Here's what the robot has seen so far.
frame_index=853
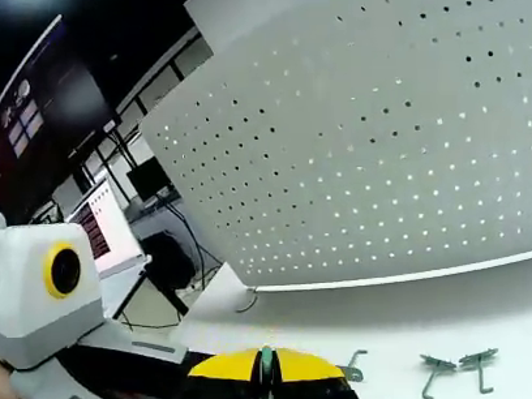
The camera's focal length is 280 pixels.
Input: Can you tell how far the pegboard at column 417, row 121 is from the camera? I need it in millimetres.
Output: Around 238 millimeters
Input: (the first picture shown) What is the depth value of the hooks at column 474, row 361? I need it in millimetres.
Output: Around 179 millimeters
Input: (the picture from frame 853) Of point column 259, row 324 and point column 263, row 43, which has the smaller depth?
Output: Point column 263, row 43
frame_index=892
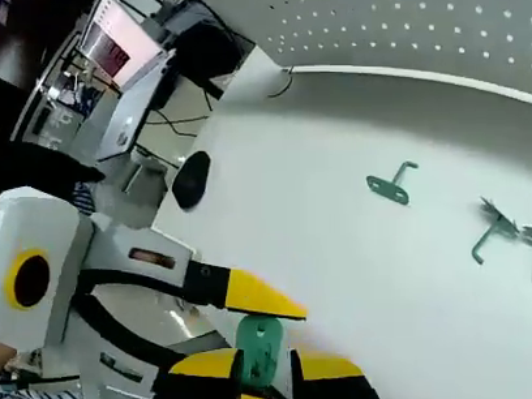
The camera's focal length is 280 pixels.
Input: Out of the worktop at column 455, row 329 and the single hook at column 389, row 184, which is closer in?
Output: The worktop
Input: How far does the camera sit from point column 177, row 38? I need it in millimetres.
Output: Around 2345 millimeters
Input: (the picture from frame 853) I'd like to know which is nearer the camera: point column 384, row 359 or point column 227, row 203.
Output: Point column 384, row 359
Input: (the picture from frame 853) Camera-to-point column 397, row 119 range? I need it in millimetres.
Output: Around 247 millimeters
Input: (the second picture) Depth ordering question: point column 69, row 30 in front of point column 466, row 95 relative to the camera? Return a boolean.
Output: False
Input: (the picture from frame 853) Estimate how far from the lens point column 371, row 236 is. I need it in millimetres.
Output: Around 333 millimeters
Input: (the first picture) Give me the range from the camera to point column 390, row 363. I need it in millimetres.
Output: Around 244 millimeters
